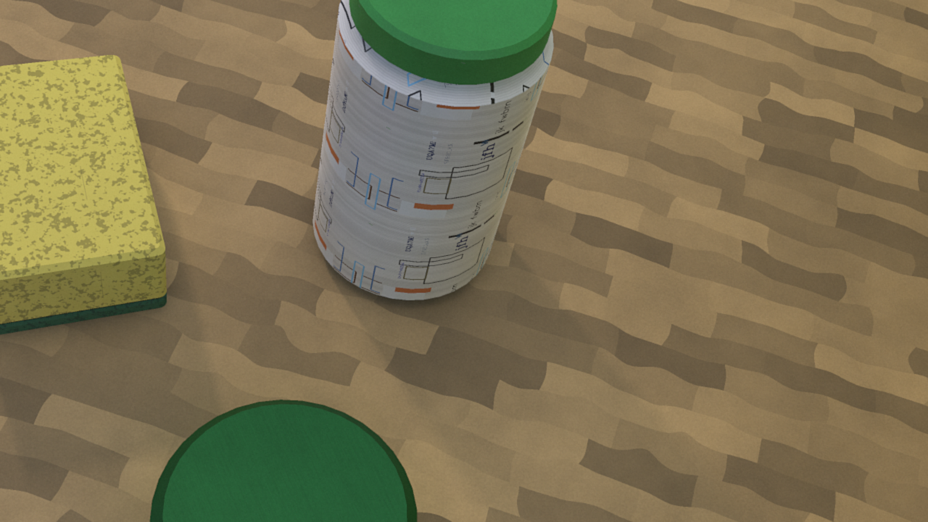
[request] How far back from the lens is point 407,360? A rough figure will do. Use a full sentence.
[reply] Point 407,360 appears at a camera distance of 47 centimetres.
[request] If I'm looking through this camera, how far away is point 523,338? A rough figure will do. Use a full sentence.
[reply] The camera is separated from point 523,338 by 49 centimetres.
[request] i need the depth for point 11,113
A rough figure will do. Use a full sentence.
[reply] Point 11,113 lies at roughly 46 centimetres from the camera.
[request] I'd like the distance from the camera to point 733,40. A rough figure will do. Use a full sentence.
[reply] Along the camera's viewing axis, point 733,40 is 62 centimetres out.
